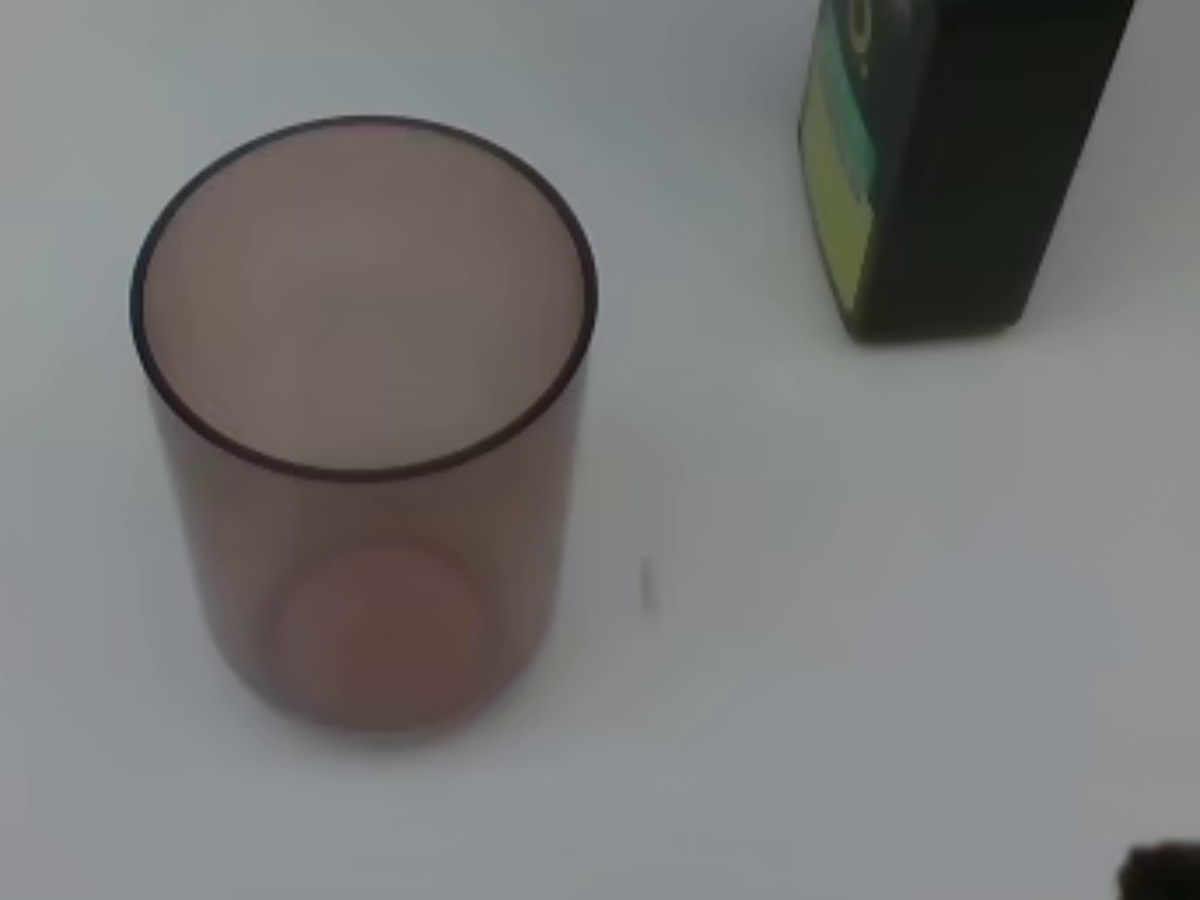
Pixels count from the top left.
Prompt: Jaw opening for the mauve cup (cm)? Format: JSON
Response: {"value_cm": 6.4}

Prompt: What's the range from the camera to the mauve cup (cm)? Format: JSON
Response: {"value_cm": 36.2}

